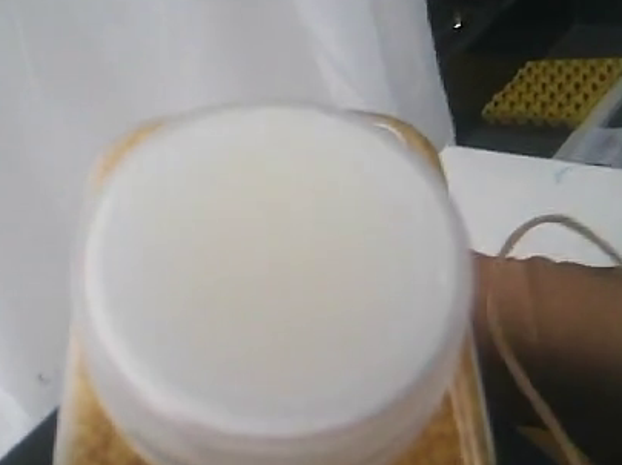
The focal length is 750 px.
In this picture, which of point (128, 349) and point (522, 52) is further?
point (522, 52)

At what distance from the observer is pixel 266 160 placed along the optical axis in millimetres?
82

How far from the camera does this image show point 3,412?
641 millimetres

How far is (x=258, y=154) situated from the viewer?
0.270 ft

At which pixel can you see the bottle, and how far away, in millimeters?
(274, 273), 77 millimeters

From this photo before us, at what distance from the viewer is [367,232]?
0.079 meters

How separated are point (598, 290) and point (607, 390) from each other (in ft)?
0.139

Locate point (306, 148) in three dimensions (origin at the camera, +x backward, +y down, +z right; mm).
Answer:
(-83, -9, -1)

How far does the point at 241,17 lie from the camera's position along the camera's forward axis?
0.728m

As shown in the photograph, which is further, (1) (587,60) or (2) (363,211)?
(1) (587,60)

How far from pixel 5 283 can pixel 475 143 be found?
1.679 meters

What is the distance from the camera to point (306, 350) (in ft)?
0.240

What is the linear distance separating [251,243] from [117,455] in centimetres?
2.7

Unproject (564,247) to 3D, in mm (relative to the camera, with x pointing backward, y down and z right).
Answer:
(-748, 15, 243)

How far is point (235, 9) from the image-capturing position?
0.720 m

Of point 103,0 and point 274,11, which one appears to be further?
point 274,11

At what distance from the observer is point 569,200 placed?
2.635ft

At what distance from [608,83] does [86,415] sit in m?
2.221
